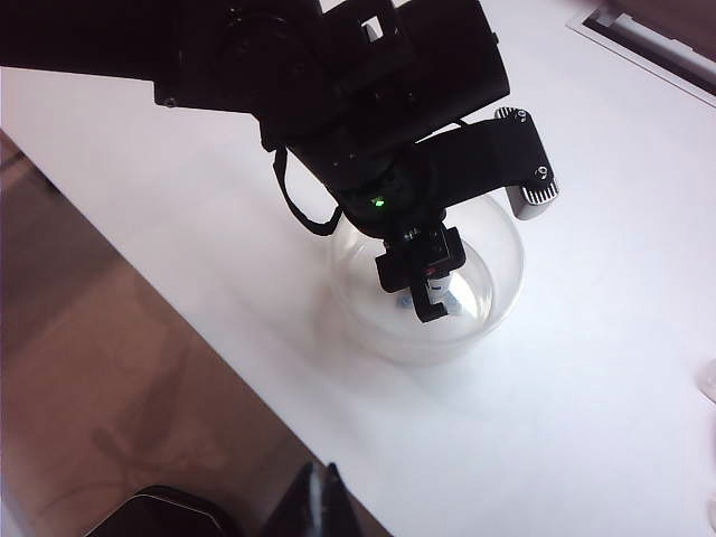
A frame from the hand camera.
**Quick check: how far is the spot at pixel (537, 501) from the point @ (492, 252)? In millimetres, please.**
212 mm

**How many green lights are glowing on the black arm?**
One

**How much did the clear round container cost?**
The photo can't show that.

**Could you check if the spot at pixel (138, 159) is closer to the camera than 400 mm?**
nope

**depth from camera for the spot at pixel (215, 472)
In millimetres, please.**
1102 mm

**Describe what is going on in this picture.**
A black robot arm with a gripper reaches over a white surface, with its jaws above or inside a clear round container. A brown floor shows at the lower left, and a few objects are partly cut off at the edges of the view.

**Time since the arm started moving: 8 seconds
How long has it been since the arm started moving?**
8 seconds

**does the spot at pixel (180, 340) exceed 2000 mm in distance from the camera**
nope

